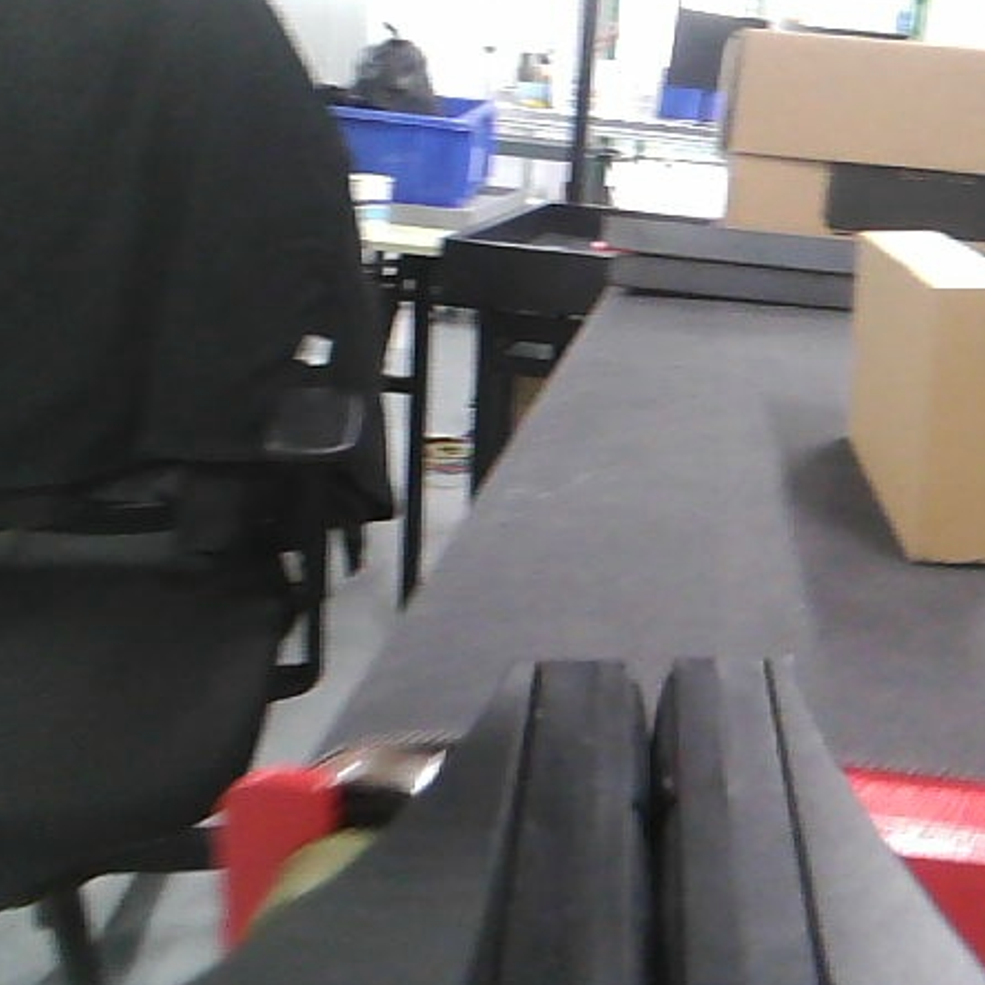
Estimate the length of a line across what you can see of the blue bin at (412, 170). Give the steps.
Real size ~ 14.5 cm
Opposite edges: (412, 116), (412, 202)
Size in the image = 202 - 116 = 86 px
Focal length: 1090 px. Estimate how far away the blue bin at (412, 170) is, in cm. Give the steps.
Depth = focal length * real size / size in the image = 1090 * 14.5 / 86 = 183.8 cm
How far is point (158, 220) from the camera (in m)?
1.184
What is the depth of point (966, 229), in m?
1.231
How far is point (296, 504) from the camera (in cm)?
118.0
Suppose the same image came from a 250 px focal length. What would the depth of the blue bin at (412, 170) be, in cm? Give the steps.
Depth = focal length * real size / size in the image = 250 * 14.5 / 86 = 42.2 cm
